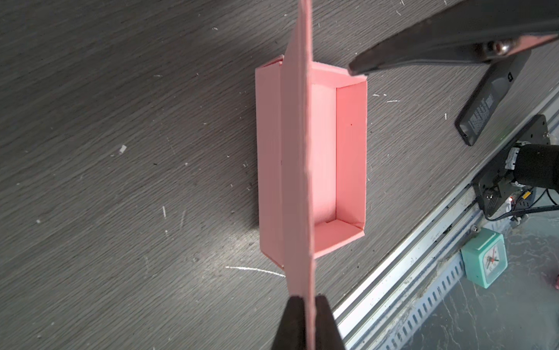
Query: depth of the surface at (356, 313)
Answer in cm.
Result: Maybe 32.5 centimeters.
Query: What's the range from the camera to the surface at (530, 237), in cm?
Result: Roughly 44.0 centimeters.
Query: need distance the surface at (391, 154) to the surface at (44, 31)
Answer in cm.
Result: 33.2 centimeters or so.
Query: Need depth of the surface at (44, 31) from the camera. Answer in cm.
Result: 19.5 centimeters from the camera.
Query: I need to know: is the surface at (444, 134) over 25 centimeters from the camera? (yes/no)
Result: yes
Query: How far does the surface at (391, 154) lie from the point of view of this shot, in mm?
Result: Estimated at 311 millimeters.
